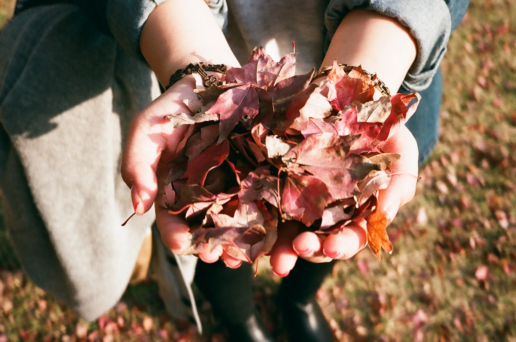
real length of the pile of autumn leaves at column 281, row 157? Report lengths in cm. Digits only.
21.5
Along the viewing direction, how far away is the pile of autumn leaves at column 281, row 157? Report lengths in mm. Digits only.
459
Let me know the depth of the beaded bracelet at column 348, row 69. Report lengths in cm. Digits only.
50.7
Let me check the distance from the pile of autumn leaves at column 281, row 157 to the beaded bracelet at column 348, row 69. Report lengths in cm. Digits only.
10.8
